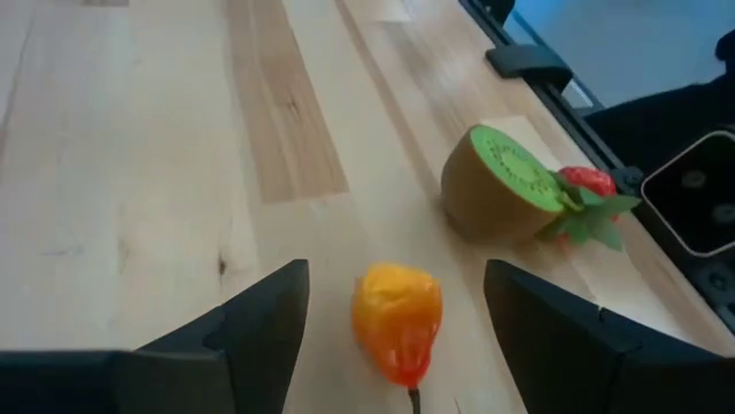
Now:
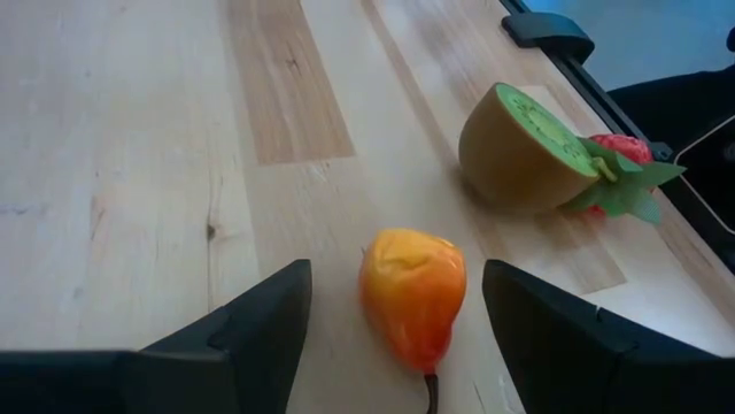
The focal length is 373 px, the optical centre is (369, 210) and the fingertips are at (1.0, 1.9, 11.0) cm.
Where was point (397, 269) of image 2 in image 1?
[381, 300]
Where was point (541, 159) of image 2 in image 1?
[508, 197]
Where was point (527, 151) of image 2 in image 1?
[496, 190]
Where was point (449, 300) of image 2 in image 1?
[428, 326]
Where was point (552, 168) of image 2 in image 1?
[518, 205]
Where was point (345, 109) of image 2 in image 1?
[339, 148]
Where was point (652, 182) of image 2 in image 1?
[614, 212]
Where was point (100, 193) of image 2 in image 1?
[125, 234]
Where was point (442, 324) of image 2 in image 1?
[422, 347]
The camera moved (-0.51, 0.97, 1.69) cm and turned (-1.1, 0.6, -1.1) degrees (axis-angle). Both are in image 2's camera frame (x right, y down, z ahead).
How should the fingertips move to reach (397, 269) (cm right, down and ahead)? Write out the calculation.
Match in image 1: (381, 300)
Lens distortion: small
Without the rotation = (381, 300) rotated by (1.1, -0.6, 1.1) degrees = (375, 293)
Shift in y = 293 − 269 = 24 px
Pixels from centre = 293 − 210 = 83 px
Depth = (focal length × move down − pixels from centre × move ahead) ÷ shift = (373 × 0.97 − 83 × 1.69) ÷ 24 = (361.81 − 140.27) ÷ 24 = 221.54 ÷ 24 = 9.2 cm
Right of the camera = (x − centre x) × depth ÷ focal length = (397 − 369) × 9.2 ÷ 373 = 0.7 cm
Down from the camera = (y − centre y) × depth ÷ focal length = (269 − 210) × 9.2 ÷ 373 = 1.5 cm
From the fingertips = (right, down, depth) − fingertips = (0.7, 1.5, 9.2) − (1.0, 1.9, 11.0) = (-0.3, -0.4, -1.8) cm
Would closing now pinch that exact spot? maybe
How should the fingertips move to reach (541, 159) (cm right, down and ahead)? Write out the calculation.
Match in image 1: (508, 197)
Lens distortion: small
Without the rotation = (508, 197) rotated by (1.1, -0.6, 1.1) degrees = (504, 193)
Shift in x = 504 − 541 = -37 px
Pixels from centre = 504 − 369 = 135 px
Depth = (focal length × move right − pixels from centre × move ahead) ÷ shift = (373 × (-0.51) − 135 × 1.69) ÷ (-37) = (-190.23 − 228.15) ÷ (-37) = -418.38 ÷ (-37) = 11.3 cm
Right of the camera = (x − centre x) × depth ÷ focal length = (541 − 369) × 11.3 ÷ 373 = 5.2 cm
Down from the camera = (y − centre y) × depth ÷ focal length = (159 − 210) × 11.3 ÷ 373 = -1.5 cm
From the fingertips = (right, down, depth) − fingertips = (5.2, -1.5, 11.3) − (1.0, 1.9, 11.0) = (4.2, -3.4, 0.3) cm
Would closing now pinch that exact spot? no
